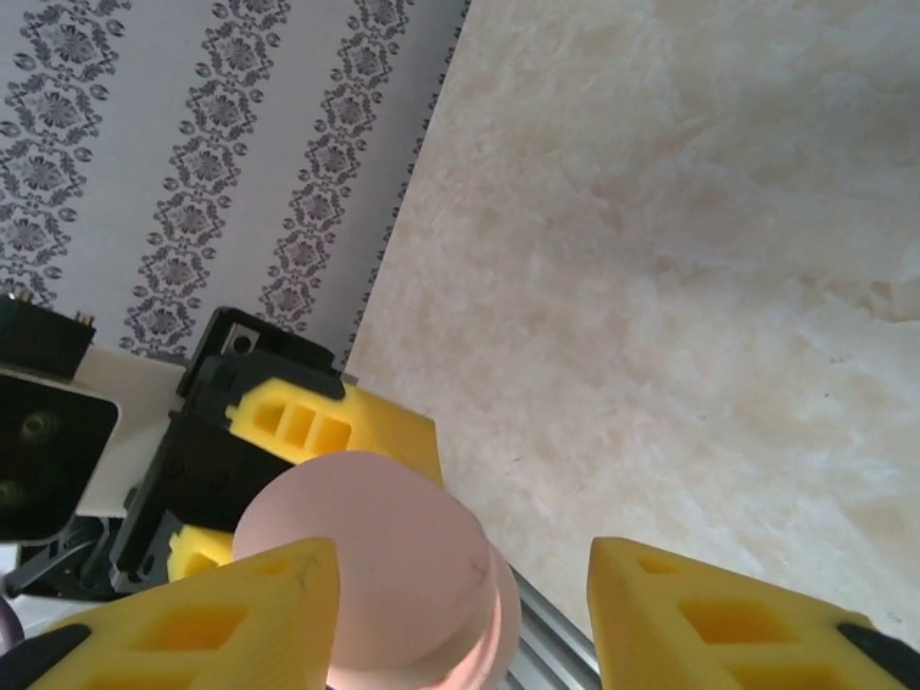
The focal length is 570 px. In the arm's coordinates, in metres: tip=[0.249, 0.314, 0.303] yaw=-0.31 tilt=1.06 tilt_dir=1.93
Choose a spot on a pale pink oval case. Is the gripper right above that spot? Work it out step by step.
Pale pink oval case: pixel (429, 607)
Going straight down, the gripper lands at: (897, 535)
Error right in the picture ≈ -0.011 m
Error up in the picture ≈ -0.008 m
Picture right, in the arm's axes = (cos(yaw), sin(yaw)) = (cos(-0.31), sin(-0.31)) = (0.952, -0.305)
Picture up, in the arm's axes = (-sin(yaw), cos(yaw)) = (0.305, 0.952)
Move = error right × picture right + error up × picture up = -0.011 × (0.952, -0.305) + (-0.008) × (0.305, 0.952) = (-0.013, -0.004) m
New position = tip + move = (0.249, 0.314) + (-0.013, -0.004) = (0.236, 0.310) m
Distance to move = √((-0.013)² + (-0.004)²) = 0.014 m
Lined up (within 0.02 m)? 0.014 < 0.02, so yes
